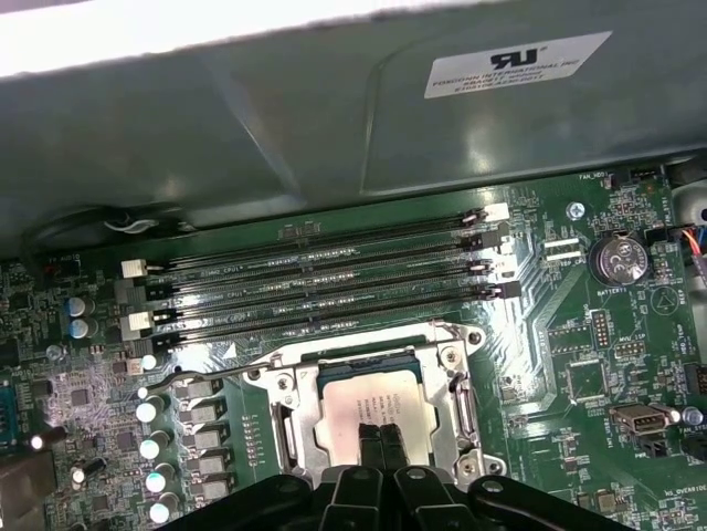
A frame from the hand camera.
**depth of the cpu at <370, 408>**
Around 17.6 cm.

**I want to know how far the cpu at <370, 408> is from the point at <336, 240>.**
7.0 cm or so.

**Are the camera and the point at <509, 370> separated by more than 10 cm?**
yes

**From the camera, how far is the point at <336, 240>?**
Around 18.4 cm.

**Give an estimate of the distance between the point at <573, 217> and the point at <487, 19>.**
Around 14.5 cm.

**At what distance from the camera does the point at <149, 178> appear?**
It's roughly 11.7 cm from the lens.

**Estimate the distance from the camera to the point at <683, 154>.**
Close to 18.4 cm.

